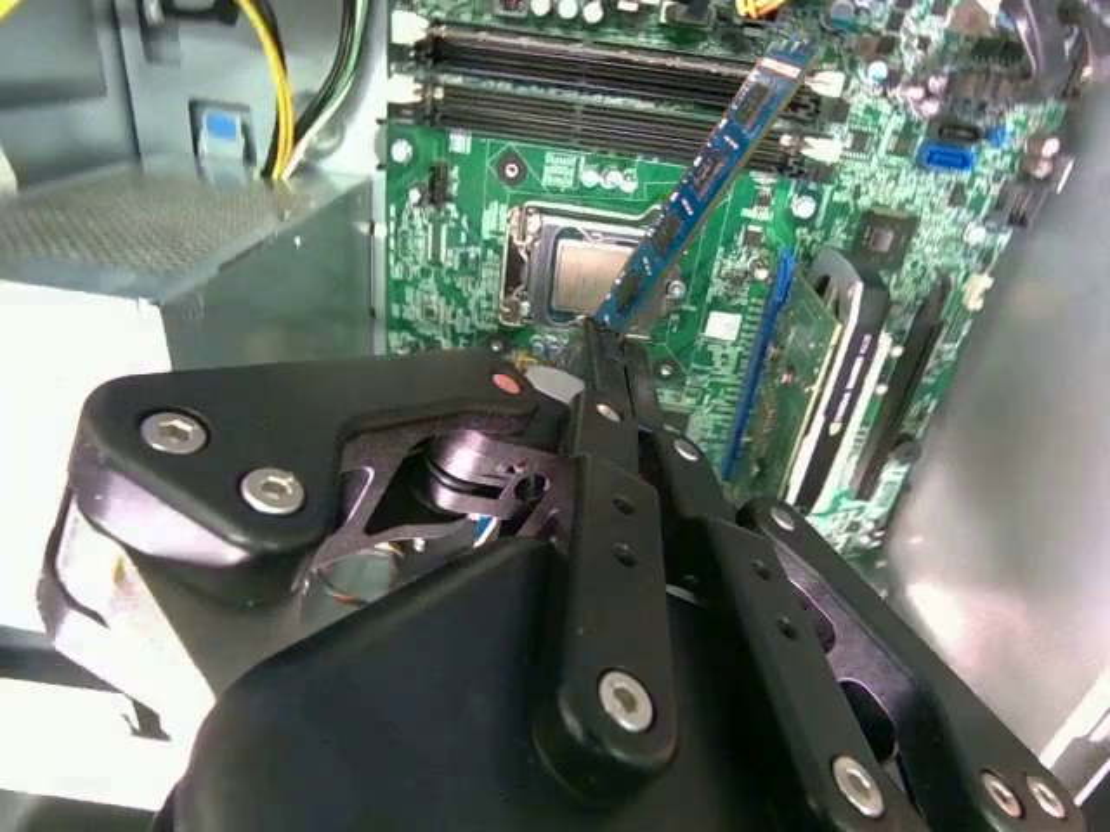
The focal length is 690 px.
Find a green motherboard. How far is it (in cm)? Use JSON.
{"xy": [545, 125], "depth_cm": 25.6}
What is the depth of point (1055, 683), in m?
0.216
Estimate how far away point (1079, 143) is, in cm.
23.3
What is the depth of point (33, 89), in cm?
22.8
